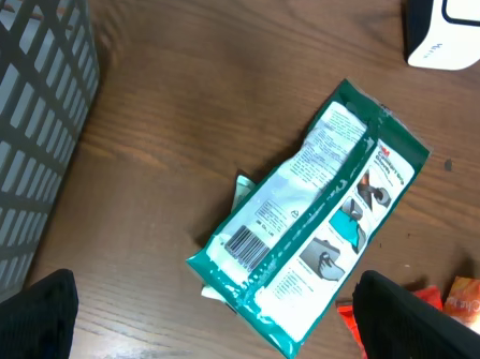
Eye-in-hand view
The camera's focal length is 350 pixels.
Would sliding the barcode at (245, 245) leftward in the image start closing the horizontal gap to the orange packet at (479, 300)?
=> no
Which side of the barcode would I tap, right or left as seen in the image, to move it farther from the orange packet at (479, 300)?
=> right
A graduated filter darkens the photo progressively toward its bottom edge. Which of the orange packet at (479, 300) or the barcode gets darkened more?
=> the orange packet
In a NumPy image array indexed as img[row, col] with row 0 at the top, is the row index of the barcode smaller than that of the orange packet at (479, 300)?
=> yes
